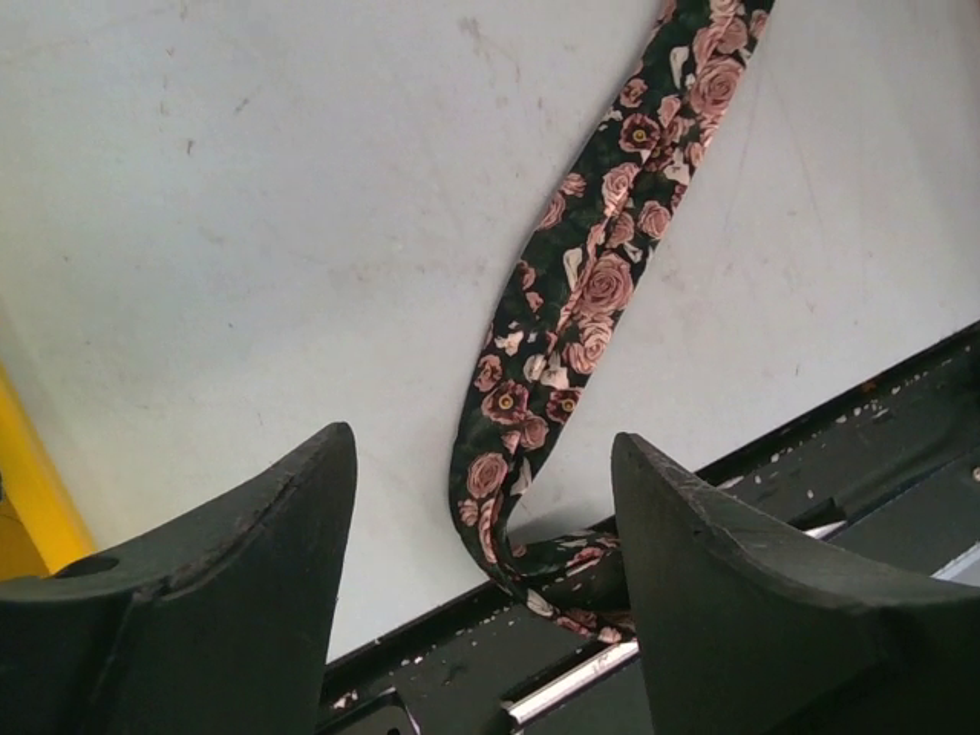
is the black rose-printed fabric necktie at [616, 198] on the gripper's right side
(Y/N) Y
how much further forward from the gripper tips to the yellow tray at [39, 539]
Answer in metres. 0.017 m
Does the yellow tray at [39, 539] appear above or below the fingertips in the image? below
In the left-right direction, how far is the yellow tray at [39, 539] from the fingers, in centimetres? 15.3 cm to the left
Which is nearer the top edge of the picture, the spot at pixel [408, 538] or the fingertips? the fingertips
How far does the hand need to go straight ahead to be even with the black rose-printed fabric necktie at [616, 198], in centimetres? 20.7 cm
